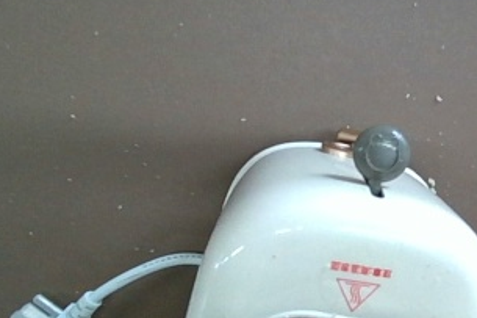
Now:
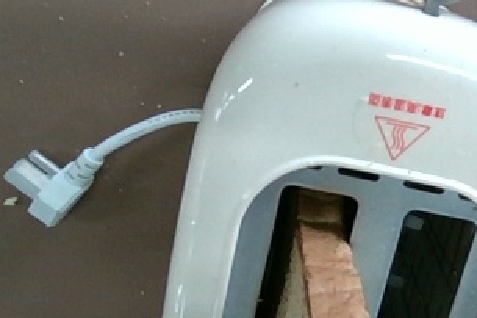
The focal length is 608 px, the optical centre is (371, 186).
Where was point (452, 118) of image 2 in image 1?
[397, 277]
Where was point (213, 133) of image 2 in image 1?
[206, 296]
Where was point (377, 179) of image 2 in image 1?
out of view
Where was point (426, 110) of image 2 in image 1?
[376, 272]
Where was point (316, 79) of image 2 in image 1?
[289, 251]
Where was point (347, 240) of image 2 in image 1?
out of view
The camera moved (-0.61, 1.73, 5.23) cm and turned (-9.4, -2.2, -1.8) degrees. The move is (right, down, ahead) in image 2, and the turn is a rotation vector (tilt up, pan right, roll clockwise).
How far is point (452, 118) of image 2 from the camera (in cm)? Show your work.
In image 1: (397, 277)
Lens distortion: small
Corrected for the turn = (397, 277) rotated by (9.4, 2.2, 1.8) degrees = (419, 178)
Disparity in y = 178 − 118 = 60 px
Pixels from centre = 178 − 186 = -8 px
Depth = (focal length × move down − pixels from centre × move ahead) ÷ disparity = (608 × 1.73 − (-8) × 5.23) ÷ 60 = (1051.84 − (-41.84)) ÷ 60 = 1093.68 ÷ 60 = 18.2 cm
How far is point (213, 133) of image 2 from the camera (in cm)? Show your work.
In image 1: (206, 296)
Lens distortion: small
Corrected for the turn = (206, 296) rotated by (9.4, 2.2, 1.8) degrees = (231, 190)
Disparity in y = 190 − 133 = 57 px
Pixels from centre = 190 − 186 = 4 px
Depth = (focal length × move down − pixels from centre × move ahead) ÷ disparity = (608 × 1.73 − 4 × 5.23) ÷ 57 = (1051.84 − 20.92) ÷ 57 = 1030.92 ÷ 57 = 18.1 cm
